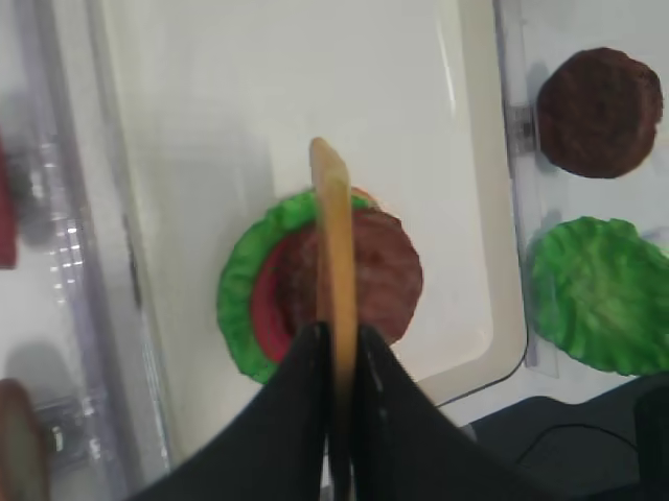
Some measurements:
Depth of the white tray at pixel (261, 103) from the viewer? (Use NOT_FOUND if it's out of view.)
309 millimetres
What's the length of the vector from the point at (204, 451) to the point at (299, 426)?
14 millimetres
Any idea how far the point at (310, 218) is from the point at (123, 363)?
128 millimetres
